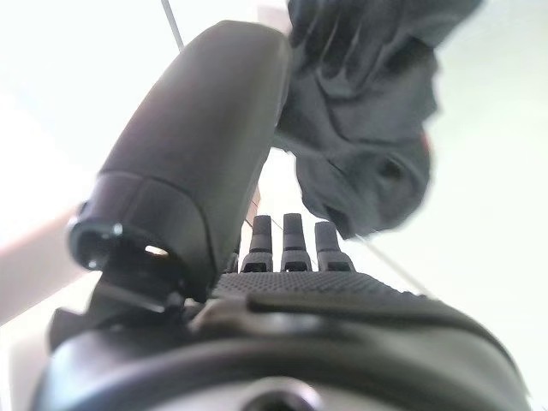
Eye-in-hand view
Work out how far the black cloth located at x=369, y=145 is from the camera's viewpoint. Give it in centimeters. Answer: Around 27.8 centimeters.
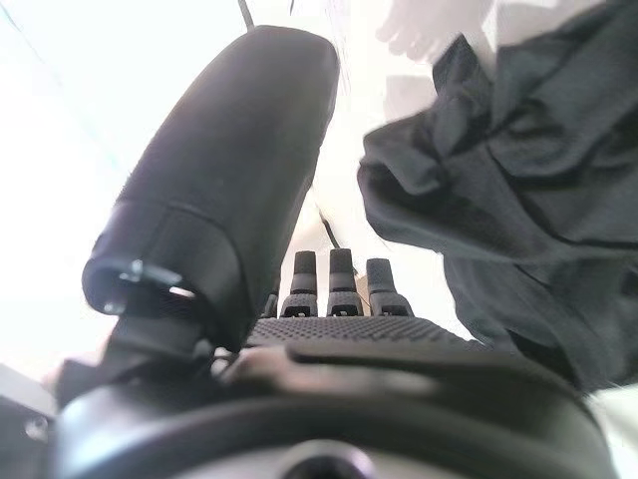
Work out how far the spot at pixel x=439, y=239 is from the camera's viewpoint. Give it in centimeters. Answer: Around 28.3 centimeters.
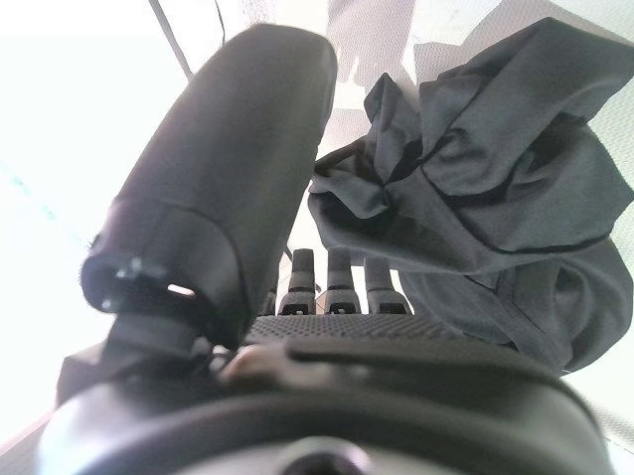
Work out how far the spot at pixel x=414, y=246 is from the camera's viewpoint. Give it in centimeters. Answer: Around 29.1 centimeters.
